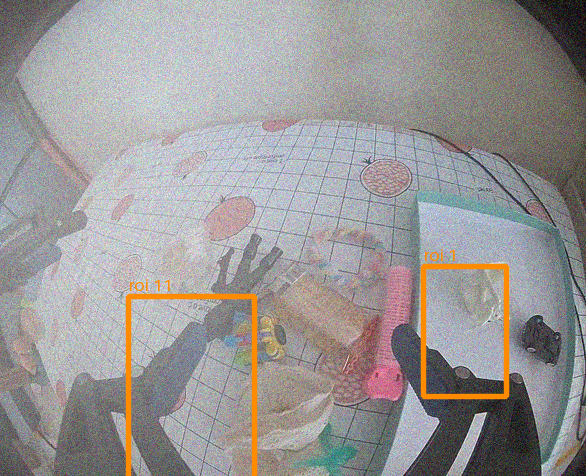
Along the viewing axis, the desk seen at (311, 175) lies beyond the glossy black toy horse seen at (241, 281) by 7.3cm.
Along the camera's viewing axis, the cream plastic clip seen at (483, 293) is 16.2cm out.
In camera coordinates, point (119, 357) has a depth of 20.9cm.
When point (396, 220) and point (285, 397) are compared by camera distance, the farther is point (396, 220).
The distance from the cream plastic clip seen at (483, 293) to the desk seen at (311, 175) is 23.8cm.
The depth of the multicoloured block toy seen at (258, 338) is 15.7cm.
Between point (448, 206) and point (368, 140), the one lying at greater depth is point (368, 140).
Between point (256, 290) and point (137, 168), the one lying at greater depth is point (137, 168).
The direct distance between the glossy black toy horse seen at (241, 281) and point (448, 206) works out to 22.3cm.
